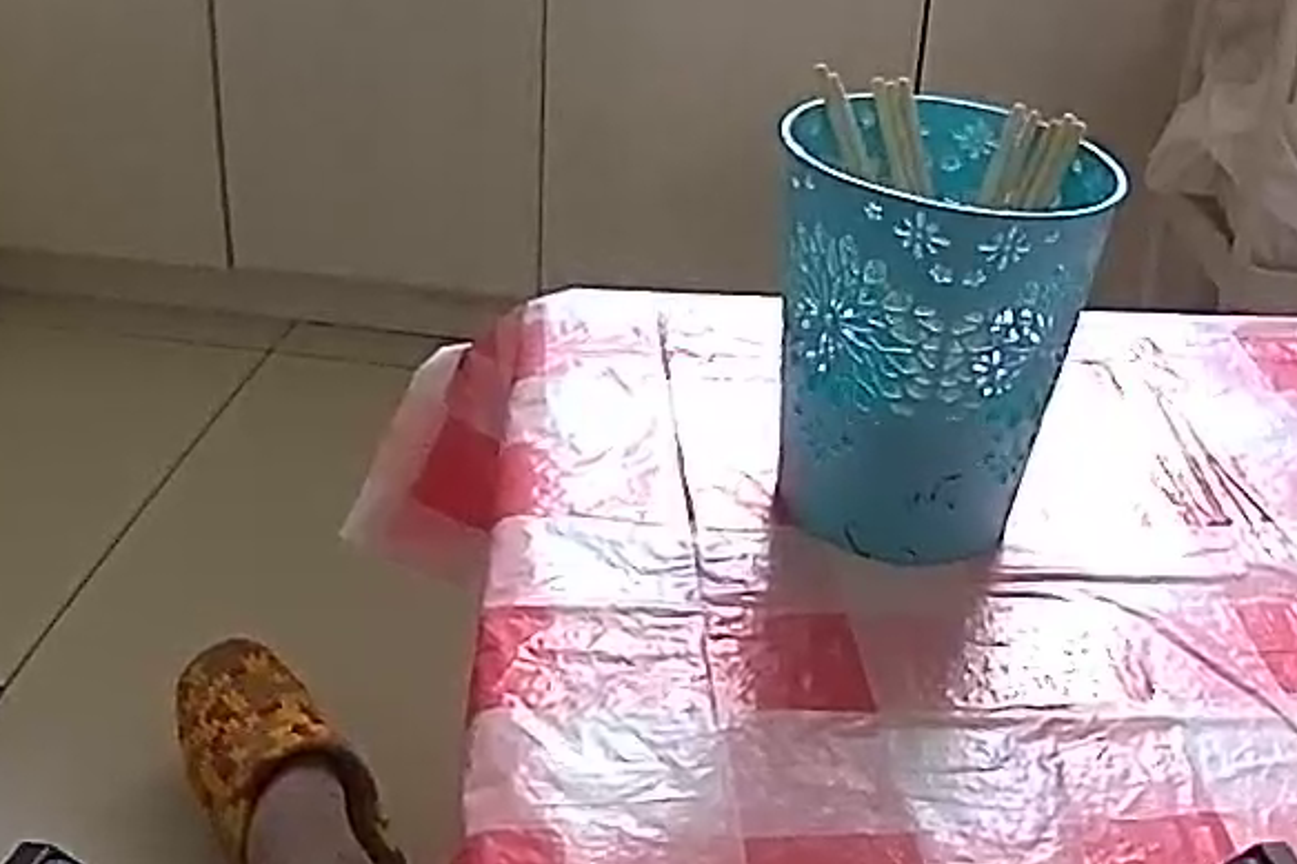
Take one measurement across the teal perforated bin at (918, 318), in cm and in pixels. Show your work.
Real size ≈ 19.6 cm
Opposite edges: (951, 561), (954, 99)
Apparent size = √((954 - 951)² + (561 - 99)²) = 462 px
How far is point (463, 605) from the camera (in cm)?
118.0
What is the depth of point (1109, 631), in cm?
51.4
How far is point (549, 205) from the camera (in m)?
1.427
